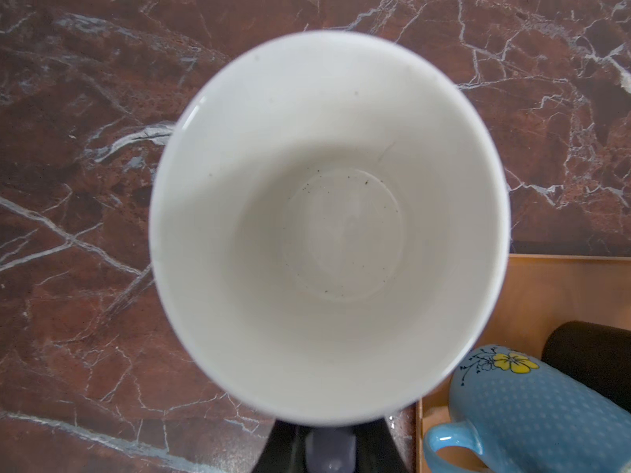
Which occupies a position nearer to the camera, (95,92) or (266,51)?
(266,51)

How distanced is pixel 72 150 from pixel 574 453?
14.18 inches

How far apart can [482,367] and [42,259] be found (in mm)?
329

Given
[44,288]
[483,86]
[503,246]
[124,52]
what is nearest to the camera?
[503,246]

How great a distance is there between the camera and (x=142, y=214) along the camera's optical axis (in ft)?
0.69

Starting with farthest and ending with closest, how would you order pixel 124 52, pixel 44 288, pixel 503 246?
pixel 124 52
pixel 44 288
pixel 503 246

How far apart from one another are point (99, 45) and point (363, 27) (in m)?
0.22

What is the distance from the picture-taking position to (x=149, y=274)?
205 millimetres

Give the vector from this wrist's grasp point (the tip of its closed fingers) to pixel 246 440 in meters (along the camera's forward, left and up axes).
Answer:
(0.106, 0.055, -0.090)

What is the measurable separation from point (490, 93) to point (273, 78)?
270mm

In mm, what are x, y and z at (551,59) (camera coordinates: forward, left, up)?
(257, -243, 170)

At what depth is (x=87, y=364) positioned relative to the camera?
197 millimetres

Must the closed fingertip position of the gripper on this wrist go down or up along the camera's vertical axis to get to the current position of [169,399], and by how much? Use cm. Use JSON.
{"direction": "down", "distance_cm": 5.9}

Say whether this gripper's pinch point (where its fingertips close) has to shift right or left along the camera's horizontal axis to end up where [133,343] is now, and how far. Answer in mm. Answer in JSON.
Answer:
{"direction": "left", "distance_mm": 135}

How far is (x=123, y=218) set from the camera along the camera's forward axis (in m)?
0.21

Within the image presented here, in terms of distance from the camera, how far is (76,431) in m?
0.19

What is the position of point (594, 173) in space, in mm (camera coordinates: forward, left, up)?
(250, -282, 59)

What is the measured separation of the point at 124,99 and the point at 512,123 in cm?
34.0

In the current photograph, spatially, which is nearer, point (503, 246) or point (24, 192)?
point (503, 246)

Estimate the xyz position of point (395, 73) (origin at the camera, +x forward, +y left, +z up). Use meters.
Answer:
(0.061, -0.019, 0.036)

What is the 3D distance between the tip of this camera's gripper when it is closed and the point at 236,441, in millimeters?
152

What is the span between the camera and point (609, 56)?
0.868 feet

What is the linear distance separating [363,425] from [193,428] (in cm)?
18.6

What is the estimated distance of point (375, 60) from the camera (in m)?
0.06

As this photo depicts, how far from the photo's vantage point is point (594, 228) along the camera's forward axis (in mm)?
244

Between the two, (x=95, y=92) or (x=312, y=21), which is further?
(x=312, y=21)

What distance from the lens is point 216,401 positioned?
201 mm
